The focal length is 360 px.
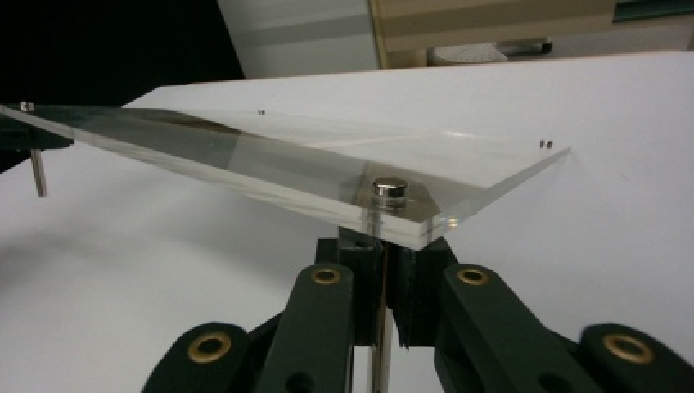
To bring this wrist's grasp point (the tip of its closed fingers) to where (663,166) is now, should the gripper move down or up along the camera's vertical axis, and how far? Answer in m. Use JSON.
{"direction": "up", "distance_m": 0.028}

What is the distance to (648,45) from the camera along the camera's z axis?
4.877 feet

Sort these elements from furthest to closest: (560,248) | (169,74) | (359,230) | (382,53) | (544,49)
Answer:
(544,49) → (382,53) → (169,74) → (560,248) → (359,230)

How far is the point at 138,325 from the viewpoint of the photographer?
21.7cm

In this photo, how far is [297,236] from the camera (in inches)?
9.77

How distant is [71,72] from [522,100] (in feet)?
3.407

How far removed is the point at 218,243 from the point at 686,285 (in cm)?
27.0

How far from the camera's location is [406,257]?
7.9 cm

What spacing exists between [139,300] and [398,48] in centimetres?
135.3

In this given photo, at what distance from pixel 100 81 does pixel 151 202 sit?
82.6cm

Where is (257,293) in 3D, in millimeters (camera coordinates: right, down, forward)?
(-53, 58, 215)

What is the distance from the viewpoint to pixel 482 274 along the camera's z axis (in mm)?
72

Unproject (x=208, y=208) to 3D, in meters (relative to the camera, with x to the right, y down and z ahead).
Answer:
(-0.117, 0.010, 0.303)

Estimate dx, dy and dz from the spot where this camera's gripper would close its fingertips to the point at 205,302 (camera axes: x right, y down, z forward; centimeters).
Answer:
(-9.6, 5.6, 10.7)

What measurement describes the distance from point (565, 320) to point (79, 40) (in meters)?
1.137

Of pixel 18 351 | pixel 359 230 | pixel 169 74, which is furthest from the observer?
pixel 169 74

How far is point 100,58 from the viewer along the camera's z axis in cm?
92.4

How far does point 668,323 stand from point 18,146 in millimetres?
391

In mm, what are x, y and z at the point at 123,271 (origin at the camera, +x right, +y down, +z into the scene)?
(-164, 54, 261)

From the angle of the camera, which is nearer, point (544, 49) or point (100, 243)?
point (100, 243)

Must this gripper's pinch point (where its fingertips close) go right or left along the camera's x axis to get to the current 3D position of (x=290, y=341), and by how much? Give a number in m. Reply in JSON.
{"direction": "left", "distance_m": 0.017}

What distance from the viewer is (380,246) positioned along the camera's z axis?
8.3 cm

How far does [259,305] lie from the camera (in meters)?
0.208

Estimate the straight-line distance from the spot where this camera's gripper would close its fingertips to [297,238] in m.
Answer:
0.143

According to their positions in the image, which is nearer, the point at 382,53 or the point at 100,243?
the point at 100,243

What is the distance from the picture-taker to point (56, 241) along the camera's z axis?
0.315 meters

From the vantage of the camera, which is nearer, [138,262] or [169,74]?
[138,262]
